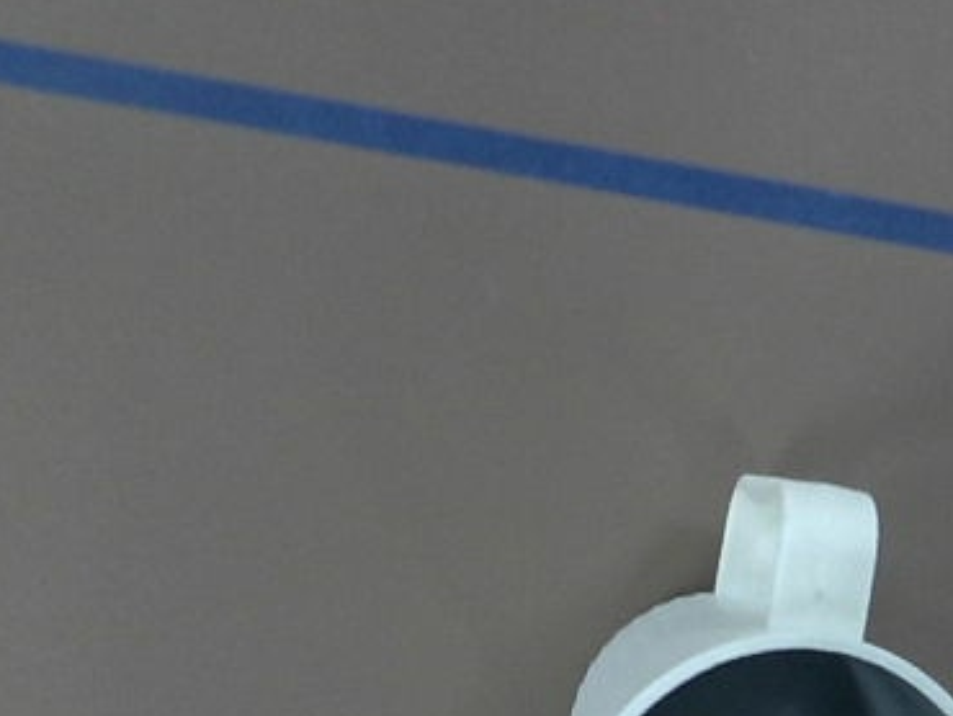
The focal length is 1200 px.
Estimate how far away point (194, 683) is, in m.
0.310
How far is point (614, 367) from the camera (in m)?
0.315
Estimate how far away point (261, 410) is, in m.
0.309
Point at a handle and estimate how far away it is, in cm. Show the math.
Pixel: (797, 549)
Edge pixels: (787, 629), (808, 483)
Size in the image = √((808 - 787)² + (629 - 483)²) = 148 px
Real size ≈ 3.2 cm
Depth = focal length · real size / size in the image = 1200 · 3.2 / 148 = 25.9 cm
